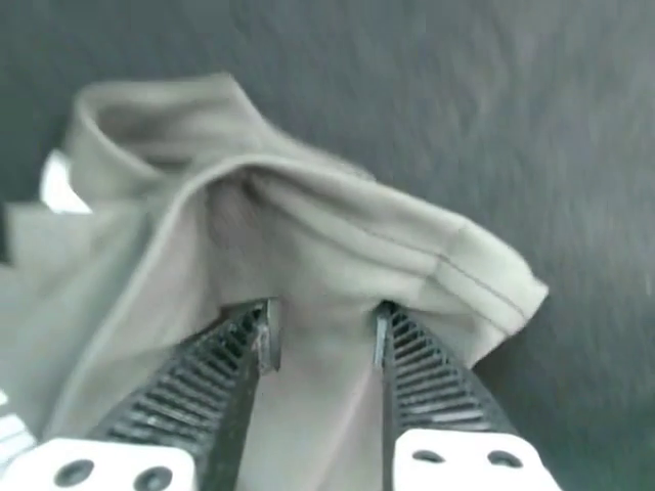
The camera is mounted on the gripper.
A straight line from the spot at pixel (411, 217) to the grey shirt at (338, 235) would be one inch long.
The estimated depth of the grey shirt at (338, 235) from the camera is six inches.
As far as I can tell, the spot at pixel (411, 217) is five inches from the camera.
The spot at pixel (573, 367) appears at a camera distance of six inches.
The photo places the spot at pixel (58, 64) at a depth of seven inches.
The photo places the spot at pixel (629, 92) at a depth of six inches.
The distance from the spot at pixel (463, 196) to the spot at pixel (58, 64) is six inches.
